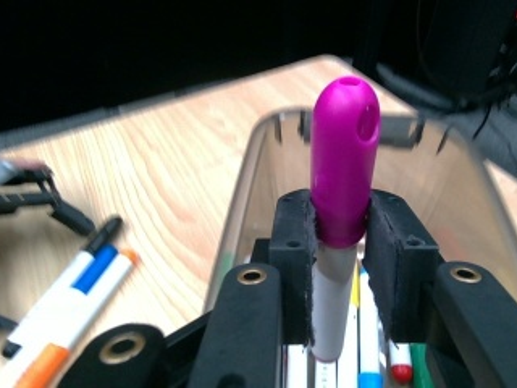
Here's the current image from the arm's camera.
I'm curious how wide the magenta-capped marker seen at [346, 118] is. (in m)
About 0.016 metres
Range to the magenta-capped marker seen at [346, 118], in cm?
About 8.1 centimetres
